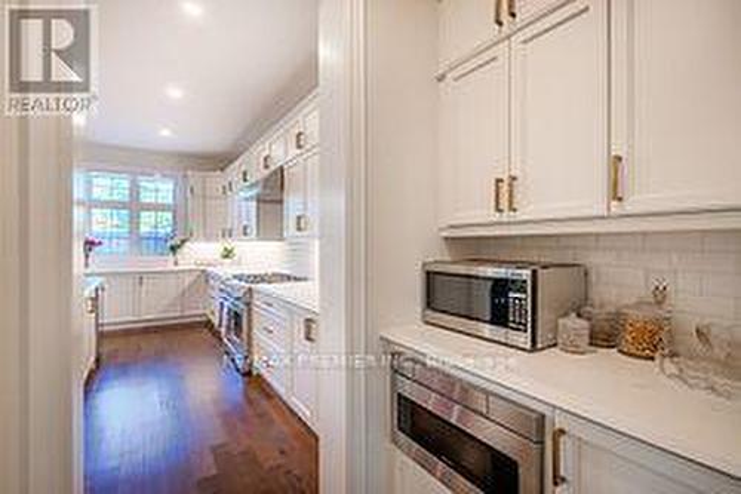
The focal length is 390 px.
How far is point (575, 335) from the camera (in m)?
1.318
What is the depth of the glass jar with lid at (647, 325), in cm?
128.2
